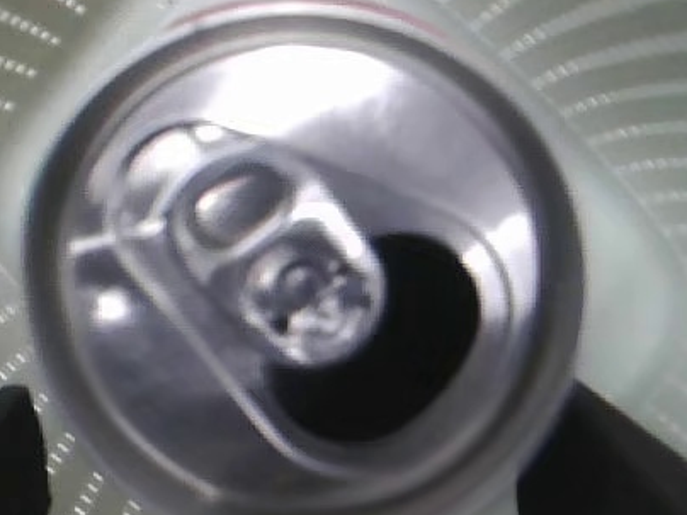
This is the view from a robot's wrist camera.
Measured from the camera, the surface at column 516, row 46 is 0.207 metres away.
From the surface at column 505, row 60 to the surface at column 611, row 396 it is 0.097 metres.
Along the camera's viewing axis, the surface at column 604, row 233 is 0.227 metres out.
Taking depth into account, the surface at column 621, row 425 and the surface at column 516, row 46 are 0.125 metres apart.
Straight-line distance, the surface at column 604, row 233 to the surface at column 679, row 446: 0.059 metres.
